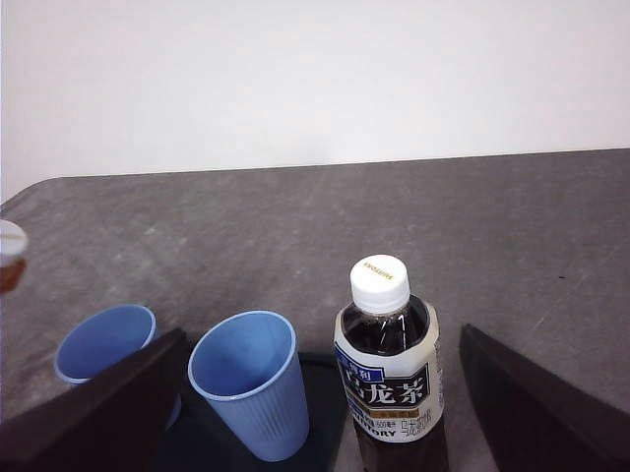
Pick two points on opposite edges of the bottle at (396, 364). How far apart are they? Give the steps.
Real span ≈ 5.5 cm
Edges: (340, 368), (439, 361)
Span in the image = √((439 - 340)² + (368 - 361)²) = 99 px
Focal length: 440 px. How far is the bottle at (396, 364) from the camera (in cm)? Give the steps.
Distance from the camera = focal length × real span / span in the image = 440 × 5.5 / 99 = 24.4 cm
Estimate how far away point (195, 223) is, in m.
0.705
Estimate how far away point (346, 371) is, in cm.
25.3
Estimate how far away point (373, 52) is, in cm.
66.1
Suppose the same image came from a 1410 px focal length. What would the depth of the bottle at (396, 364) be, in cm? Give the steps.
Distance from the camera = focal length × real span / span in the image = 1410 × 5.5 / 99 = 78.3 cm
